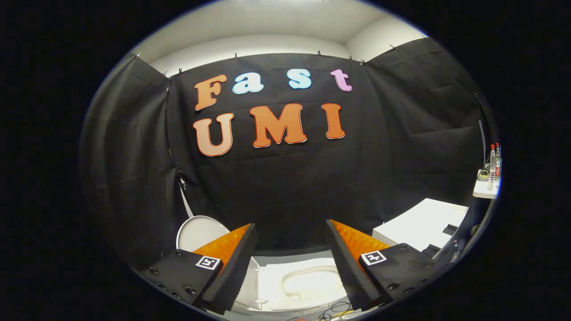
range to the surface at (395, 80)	83.6 centimetres
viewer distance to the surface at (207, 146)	101.4 centimetres
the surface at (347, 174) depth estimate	114.1 centimetres
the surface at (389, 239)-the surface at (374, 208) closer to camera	the surface at (389, 239)
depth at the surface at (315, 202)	115.2 centimetres
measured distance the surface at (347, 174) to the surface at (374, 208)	52.3 centimetres
